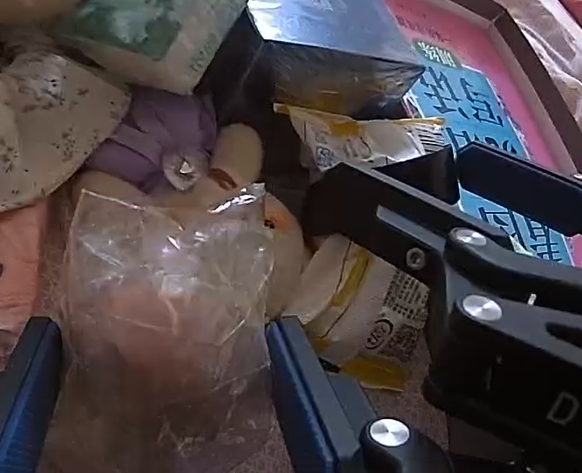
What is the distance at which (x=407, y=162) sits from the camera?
173 mm

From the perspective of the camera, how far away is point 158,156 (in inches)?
6.32

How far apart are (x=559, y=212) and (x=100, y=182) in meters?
0.152

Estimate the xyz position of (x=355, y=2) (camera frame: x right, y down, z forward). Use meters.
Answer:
(0.028, -0.089, 0.193)

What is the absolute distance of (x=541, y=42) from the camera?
1.699 feet

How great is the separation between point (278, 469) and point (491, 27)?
0.397 metres

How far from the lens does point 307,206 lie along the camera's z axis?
0.185 meters

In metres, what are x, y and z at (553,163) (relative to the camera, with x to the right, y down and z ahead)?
(0.204, -0.050, 0.374)

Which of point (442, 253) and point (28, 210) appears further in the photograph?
point (28, 210)

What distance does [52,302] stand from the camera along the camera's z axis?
0.139m

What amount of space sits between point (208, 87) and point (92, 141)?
4.8 centimetres

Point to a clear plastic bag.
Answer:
(164, 280)

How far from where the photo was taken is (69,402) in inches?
4.21

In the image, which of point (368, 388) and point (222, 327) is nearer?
point (222, 327)

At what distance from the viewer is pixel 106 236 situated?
10.3 cm

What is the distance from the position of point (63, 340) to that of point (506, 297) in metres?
0.091

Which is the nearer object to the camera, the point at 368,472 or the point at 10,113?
the point at 368,472

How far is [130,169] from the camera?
157 millimetres
